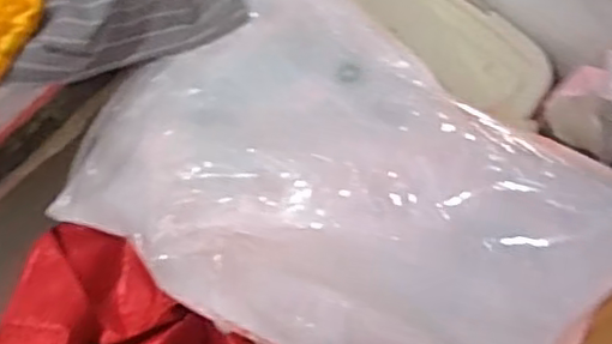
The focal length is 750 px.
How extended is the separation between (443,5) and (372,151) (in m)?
0.313

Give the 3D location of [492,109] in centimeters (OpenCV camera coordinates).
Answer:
(30.6, -10.2, 122.3)

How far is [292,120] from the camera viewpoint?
1.153 meters

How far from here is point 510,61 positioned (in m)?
1.200

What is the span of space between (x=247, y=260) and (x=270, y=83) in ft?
1.032

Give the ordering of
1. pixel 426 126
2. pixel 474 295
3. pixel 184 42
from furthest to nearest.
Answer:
1. pixel 184 42
2. pixel 426 126
3. pixel 474 295

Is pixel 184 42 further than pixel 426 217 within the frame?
Yes

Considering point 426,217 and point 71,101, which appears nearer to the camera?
point 426,217

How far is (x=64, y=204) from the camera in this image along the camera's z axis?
3.902 feet

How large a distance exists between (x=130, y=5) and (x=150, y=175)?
0.852 feet

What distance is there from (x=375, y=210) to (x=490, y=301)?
20.6cm

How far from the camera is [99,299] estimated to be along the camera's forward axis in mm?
1298

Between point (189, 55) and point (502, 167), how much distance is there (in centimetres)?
51.8

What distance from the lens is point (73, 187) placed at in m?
1.198

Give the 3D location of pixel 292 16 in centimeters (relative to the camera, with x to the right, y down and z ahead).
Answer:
(-2.2, -24.9, 118.8)

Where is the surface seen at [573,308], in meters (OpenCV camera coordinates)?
(0.311, 0.159, 0.880)

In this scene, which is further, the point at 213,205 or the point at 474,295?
the point at 213,205

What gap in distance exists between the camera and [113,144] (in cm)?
119.3

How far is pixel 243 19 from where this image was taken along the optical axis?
1201 millimetres

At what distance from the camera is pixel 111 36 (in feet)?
3.730

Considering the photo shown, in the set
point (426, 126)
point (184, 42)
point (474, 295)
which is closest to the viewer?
point (474, 295)

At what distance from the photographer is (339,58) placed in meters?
1.150

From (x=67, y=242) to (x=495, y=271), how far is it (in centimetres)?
73.0
